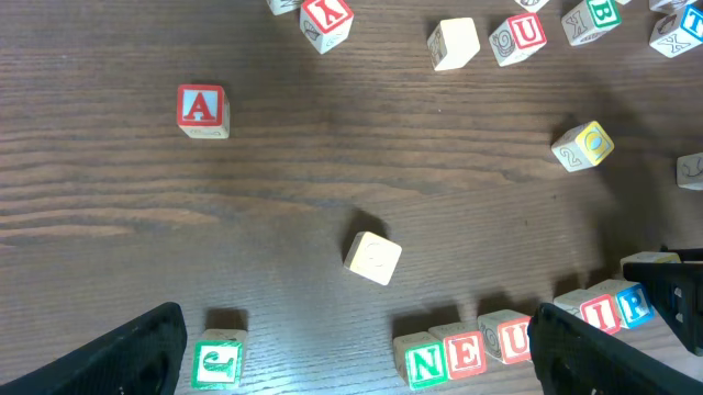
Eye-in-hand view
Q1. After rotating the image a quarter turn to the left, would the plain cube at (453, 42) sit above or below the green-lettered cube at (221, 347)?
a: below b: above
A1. b: above

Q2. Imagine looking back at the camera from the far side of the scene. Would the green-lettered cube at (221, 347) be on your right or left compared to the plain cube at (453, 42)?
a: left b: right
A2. b: right

